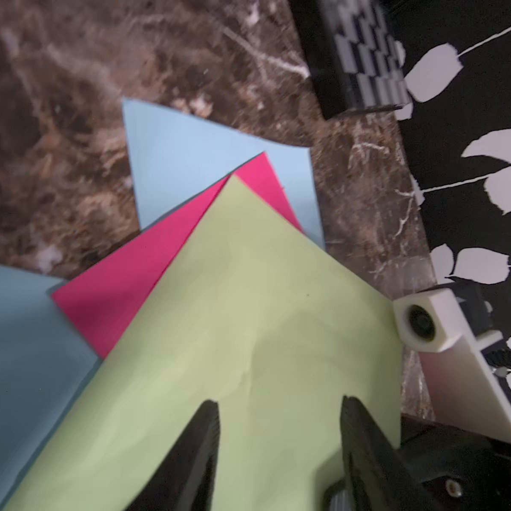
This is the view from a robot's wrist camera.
The Euclidean distance from the gripper fingertips to the top green sheet near <250, 331> is 66 millimetres.
